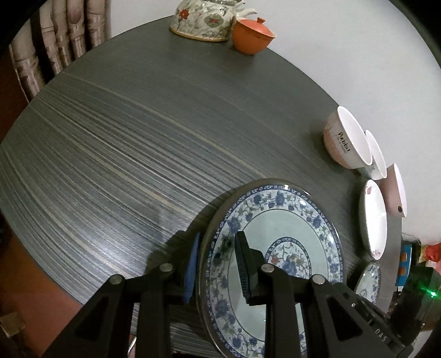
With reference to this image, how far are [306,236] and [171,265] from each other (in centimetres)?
15.1

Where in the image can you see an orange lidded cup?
[252,34]

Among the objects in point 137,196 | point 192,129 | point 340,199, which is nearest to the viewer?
point 137,196

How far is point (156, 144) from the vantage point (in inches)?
6.05

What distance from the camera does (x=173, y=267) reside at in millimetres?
75

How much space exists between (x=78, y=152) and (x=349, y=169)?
0.433m

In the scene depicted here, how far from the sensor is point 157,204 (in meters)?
0.140

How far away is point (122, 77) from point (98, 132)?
0.092m

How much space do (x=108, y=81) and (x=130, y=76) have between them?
0.032 metres

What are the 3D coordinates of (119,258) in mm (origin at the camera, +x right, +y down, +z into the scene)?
(-82, 58, 116)

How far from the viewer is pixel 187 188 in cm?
15.2

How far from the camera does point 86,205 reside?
0.383ft

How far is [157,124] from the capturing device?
0.160 meters

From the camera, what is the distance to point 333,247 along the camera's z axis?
0.550ft

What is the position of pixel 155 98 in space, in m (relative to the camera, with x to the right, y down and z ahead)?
(-0.073, -0.106, 0.167)

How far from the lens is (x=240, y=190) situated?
0.141 meters

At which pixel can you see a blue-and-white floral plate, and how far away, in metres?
(289, 242), 0.155 metres

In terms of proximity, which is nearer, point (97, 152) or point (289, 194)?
point (97, 152)

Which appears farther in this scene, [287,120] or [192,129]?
[287,120]

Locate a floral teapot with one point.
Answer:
[204,20]
